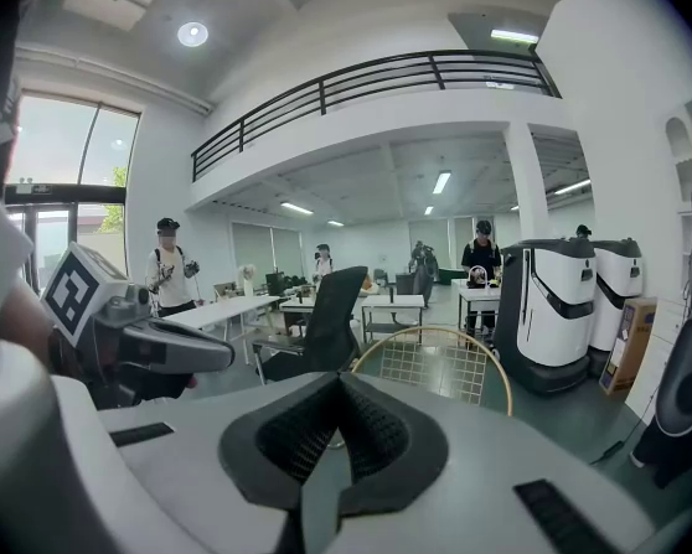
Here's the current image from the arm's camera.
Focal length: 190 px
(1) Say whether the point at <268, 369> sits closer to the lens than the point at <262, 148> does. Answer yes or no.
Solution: Yes.
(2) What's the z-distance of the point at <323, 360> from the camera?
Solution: Roughly 0.85 metres from the viewpoint.
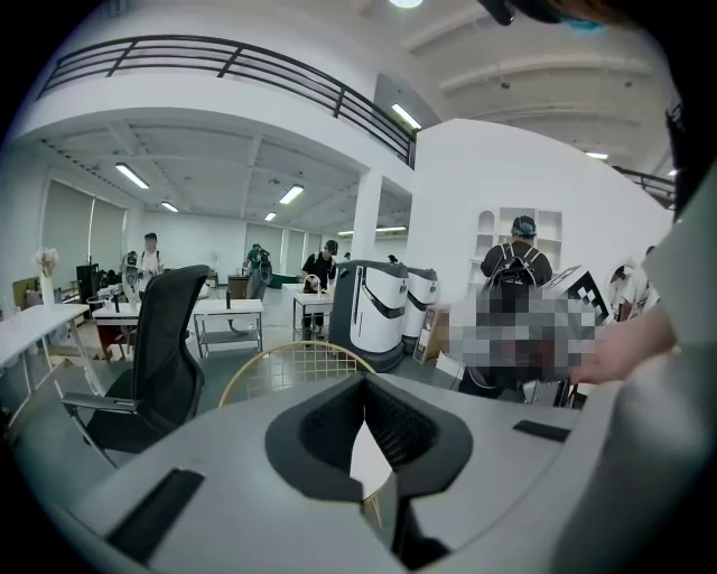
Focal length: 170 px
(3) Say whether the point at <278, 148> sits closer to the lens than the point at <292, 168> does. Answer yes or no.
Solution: Yes.
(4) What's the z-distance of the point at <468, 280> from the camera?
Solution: Roughly 1.78 metres from the viewpoint.
